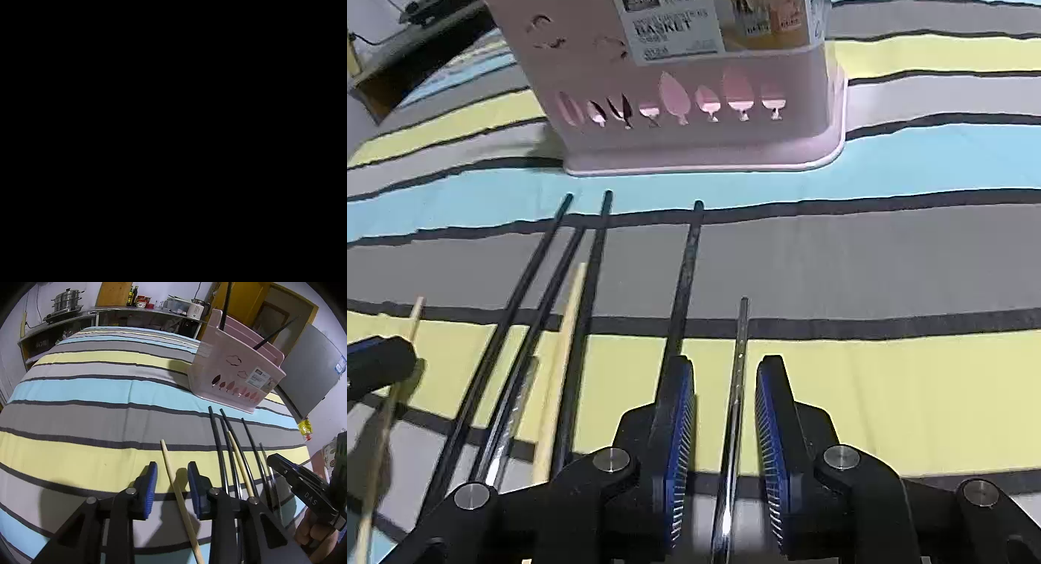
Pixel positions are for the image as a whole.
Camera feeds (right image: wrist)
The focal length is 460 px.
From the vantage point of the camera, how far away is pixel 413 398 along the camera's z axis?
0.170m

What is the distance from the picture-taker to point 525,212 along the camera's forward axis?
0.722ft

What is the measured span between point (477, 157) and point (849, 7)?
281 millimetres

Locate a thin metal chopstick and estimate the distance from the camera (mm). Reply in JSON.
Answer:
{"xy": [739, 344], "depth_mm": 146}

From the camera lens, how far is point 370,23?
1105 millimetres

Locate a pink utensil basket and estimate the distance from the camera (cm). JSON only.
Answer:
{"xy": [693, 53], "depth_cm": 16.0}

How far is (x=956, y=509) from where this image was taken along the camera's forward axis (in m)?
0.061

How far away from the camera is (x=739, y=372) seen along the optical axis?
5.50 inches

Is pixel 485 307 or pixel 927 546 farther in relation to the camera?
pixel 485 307

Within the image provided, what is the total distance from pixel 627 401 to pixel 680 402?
5.1cm

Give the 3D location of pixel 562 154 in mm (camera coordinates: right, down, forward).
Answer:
(-75, -70, 244)

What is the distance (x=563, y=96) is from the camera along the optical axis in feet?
0.643

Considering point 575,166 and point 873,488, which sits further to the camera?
point 575,166

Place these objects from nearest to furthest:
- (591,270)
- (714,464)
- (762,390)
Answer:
(762,390) → (714,464) → (591,270)

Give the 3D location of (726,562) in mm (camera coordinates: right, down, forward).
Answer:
(8, 76, 106)

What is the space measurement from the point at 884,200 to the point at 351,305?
0.972 ft

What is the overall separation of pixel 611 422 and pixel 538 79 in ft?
0.507

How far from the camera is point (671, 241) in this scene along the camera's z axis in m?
0.180

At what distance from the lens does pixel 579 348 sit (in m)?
0.161
